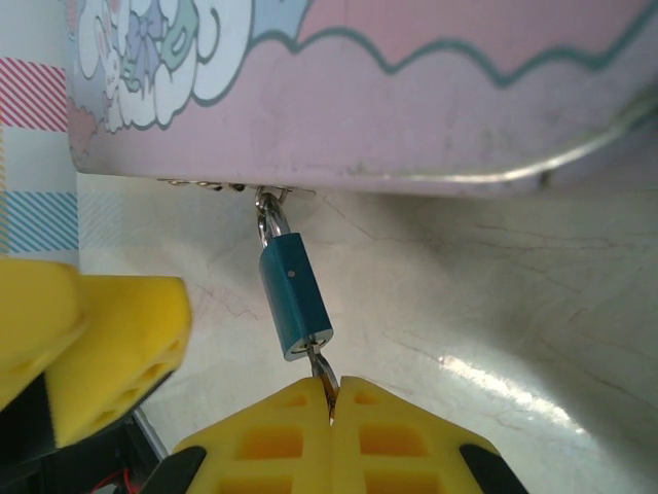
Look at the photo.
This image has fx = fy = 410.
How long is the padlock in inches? 1.5 inches
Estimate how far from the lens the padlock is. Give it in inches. 3.4 inches
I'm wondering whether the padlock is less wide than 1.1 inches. Yes
